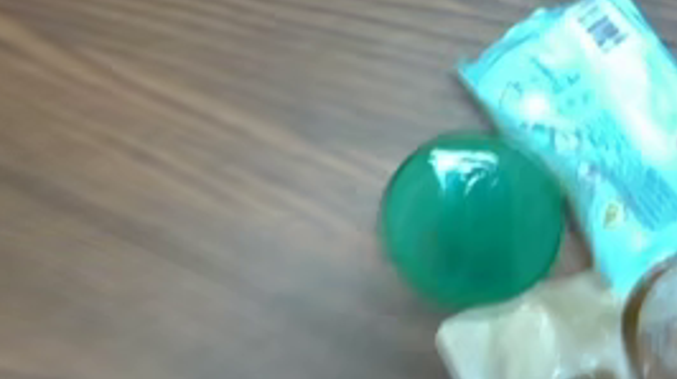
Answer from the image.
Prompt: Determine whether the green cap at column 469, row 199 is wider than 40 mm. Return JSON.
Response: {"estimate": true}

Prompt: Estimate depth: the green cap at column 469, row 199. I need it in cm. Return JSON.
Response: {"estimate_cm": 29.1}

